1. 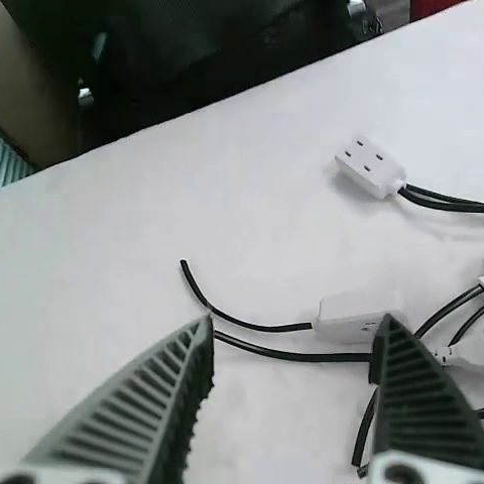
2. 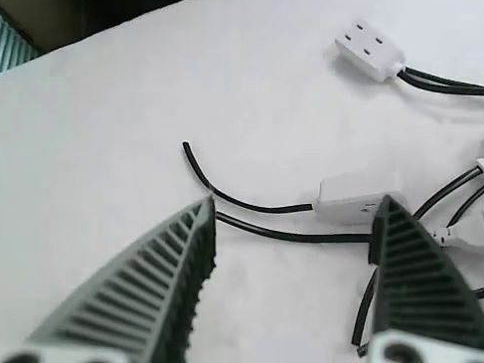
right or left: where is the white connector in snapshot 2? right
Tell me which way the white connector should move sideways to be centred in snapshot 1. left
